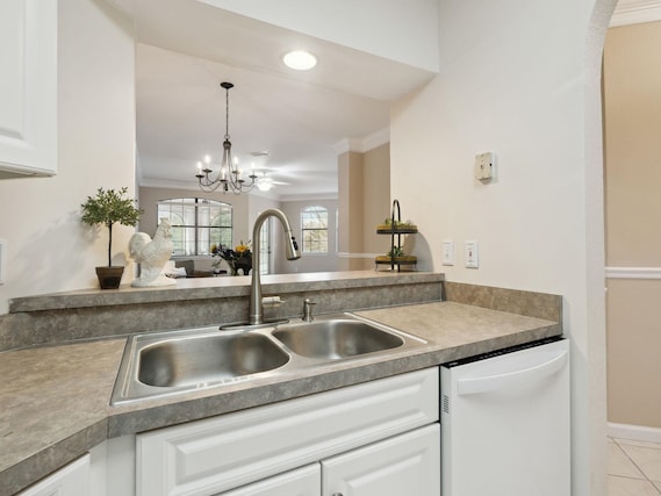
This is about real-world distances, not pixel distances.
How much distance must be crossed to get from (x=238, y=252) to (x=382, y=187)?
7.44ft

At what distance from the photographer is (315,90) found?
10.0ft

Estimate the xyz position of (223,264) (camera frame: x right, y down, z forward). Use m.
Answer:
(-2.52, 0.38, 7.99)

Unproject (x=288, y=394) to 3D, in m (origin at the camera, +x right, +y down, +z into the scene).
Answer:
(-0.10, 0.34, 0.78)

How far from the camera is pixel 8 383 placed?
751 millimetres

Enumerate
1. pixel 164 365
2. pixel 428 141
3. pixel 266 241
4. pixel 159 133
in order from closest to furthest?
pixel 164 365 → pixel 428 141 → pixel 159 133 → pixel 266 241

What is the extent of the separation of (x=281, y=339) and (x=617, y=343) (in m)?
2.14

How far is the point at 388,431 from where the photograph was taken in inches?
35.6

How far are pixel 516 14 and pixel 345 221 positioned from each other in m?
3.37

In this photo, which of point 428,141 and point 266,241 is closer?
point 428,141

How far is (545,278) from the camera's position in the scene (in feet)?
4.32

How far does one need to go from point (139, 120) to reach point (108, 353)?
12.1ft

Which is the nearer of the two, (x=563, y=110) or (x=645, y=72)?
(x=563, y=110)

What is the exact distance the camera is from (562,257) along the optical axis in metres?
1.25

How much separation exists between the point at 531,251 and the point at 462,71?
939 mm

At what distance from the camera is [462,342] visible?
3.46ft

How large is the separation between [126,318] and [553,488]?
1.58 metres

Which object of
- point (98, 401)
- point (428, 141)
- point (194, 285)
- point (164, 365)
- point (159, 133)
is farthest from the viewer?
point (159, 133)

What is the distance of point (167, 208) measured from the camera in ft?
25.2

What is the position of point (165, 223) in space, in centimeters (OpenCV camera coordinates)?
(-62, -9, 128)

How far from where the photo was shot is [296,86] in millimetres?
2955

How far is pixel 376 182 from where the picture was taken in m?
4.49

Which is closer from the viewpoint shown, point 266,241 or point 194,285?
point 194,285
